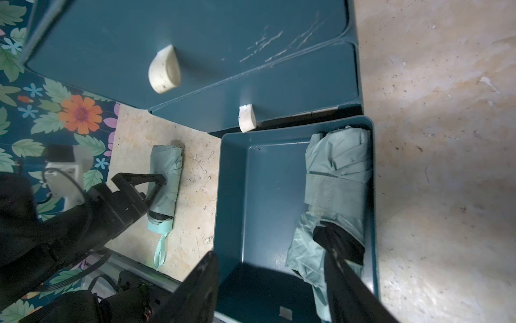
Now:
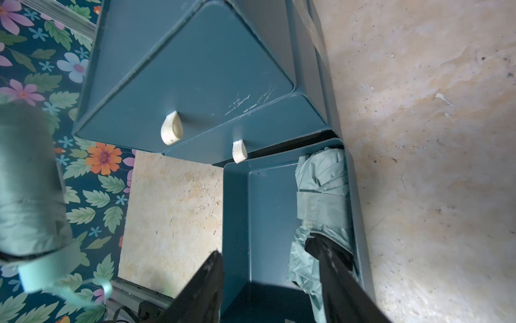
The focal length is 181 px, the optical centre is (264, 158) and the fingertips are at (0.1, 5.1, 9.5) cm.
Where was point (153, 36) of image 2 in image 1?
out of view
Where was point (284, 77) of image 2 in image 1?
[342, 6]
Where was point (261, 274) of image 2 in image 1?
[255, 256]
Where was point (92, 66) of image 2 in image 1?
out of view
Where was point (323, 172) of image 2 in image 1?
[342, 154]
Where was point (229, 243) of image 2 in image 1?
[221, 221]
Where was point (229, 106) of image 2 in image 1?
[248, 49]
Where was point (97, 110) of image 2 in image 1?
[52, 23]
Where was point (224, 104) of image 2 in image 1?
[242, 43]
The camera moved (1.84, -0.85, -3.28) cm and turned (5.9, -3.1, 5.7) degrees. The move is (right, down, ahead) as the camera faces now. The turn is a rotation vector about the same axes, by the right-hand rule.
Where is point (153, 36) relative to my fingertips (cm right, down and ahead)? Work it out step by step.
Match in image 1: out of view, so can't triangulate
Estimated depth: about 9.0 cm
Right of the camera: about -5.5 cm
Down from the camera: about -5.6 cm
From the fingertips = (right, down, depth) - fingertips = (-5.5, -5.6, 9.0) - (0.1, 5.1, 9.5) = (-5.6, -10.7, -0.5) cm
Would closing now pinch that exact spot? no
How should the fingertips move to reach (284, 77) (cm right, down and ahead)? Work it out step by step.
Match in image 1: (342, 6)
Lens distortion: small
Corrected for the turn = (342, 6) rotated by (-5.9, 3.1, -5.7) degrees = (333, 26)
Shift in y = 26 - 77 = -51 px
Pixels from centre = 26 - 158 = -132 px
Depth = (focal length * move down - pixels from centre * move ahead) / shift = (181 * (-0.85) - (-132) * (-3.28)) / (-51) = (-153.85 - 432.96) / (-51) = -586.81 / (-51) = 11.5 cm
Right of the camera: about 1.3 cm
Down from the camera: about -4.8 cm
From the fingertips = (right, down, depth) - fingertips = (1.3, -4.8, 11.5) - (0.1, 5.1, 9.5) = (1.2, -9.9, 2.0) cm
Would closing now pinch that exact spot? no
